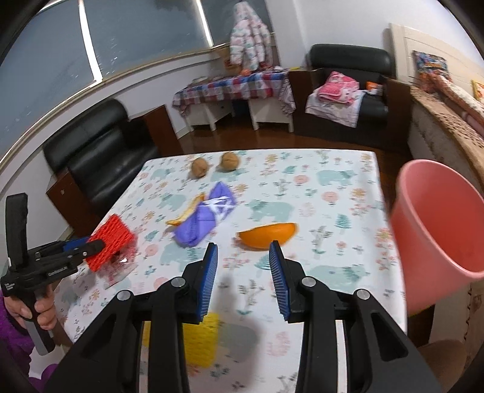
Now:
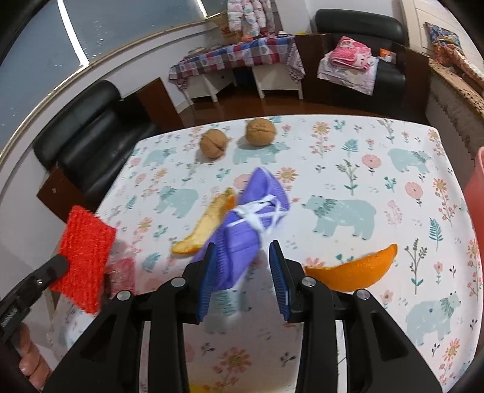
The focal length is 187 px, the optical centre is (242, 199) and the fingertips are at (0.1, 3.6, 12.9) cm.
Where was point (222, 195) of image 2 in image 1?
[199, 196]
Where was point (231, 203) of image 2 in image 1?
[202, 199]
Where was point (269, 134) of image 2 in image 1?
[233, 162]
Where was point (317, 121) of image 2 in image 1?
[269, 154]
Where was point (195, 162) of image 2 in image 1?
[187, 179]
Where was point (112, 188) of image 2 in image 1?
[125, 192]
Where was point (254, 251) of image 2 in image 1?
[211, 224]
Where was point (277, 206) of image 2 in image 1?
[228, 202]
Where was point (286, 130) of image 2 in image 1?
[248, 160]
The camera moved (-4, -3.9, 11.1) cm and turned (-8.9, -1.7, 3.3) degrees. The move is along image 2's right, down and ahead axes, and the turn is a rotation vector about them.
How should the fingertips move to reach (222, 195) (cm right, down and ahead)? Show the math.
Same point in image 1: (199, 196)
Lens distortion: small
With the camera's turn undone = (199, 196) rotated by (8.9, 1.7, -3.3) degrees = (203, 169)
Parallax in y = 169 − 195 = -26 px
Pixels from centre = 169 − 199 = -30 px
Depth = (focal length × move down − pixels from centre × move ahead) ÷ parallax = (187 × (-3.9) − (-30) × 11.1) ÷ (-26) = (-729.3 − (-333)) ÷ (-26) = -396.3 ÷ (-26) = 15.2 cm
Right of the camera = (x − centre x) × depth ÷ focal length = (222 − 242) × 15.2 ÷ 187 = -1.6 cm
Down from the camera = (y − centre y) × depth ÷ focal length = (195 − 199) × 15.2 ÷ 187 = -0.3 cm
Offset = (right, down, depth) − fingertips = (-1.6, -0.3, 15.2) − (0.1, 3.6, 12.9) = (-1.7, -3.9, 2.3) cm
Is that point where the fingertips would close? no
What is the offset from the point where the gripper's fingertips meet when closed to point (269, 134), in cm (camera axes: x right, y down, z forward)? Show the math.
Same point in image 1: (233, 162)
Lens distortion: small
With the camera's turn undone = (233, 162) rotated by (8.9, 1.7, -3.3) degrees = (235, 131)
Parallax in x = 235 − 269 = -34 px
Pixels from centre = 235 − 242 = -7 px
Depth = (focal length × move right − pixels from centre × move ahead) ÷ parallax = (187 × (-4) − (-7) × 11.1) ÷ (-34) = (-748 − (-77.7)) ÷ (-34) = -670.3 ÷ (-34) = 19.7 cm
Right of the camera ≈ 2.9 cm
Down from the camera ≈ -7.2 cm
Offset = (right, down, depth) − fingertips = (2.9, -7.2, 19.7) − (0.1, 3.6, 12.9) = (2.8, -10.8, 6.8) cm
Is that point where the fingertips would close? no
